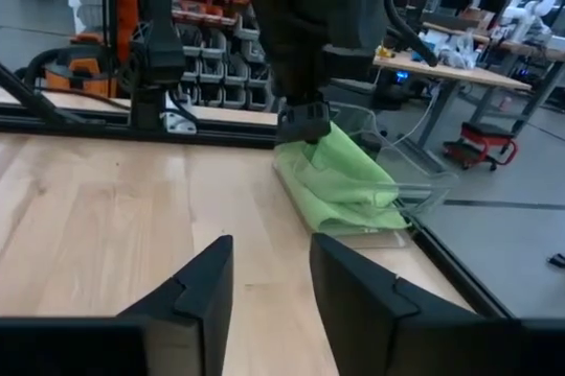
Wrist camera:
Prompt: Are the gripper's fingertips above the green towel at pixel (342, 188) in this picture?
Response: No

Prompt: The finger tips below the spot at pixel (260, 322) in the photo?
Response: No

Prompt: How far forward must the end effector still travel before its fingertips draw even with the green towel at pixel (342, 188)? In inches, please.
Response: 11.8 inches

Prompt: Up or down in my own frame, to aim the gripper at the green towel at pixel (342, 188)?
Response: Down

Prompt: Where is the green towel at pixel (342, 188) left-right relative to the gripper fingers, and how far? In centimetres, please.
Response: Right by 11.9 centimetres

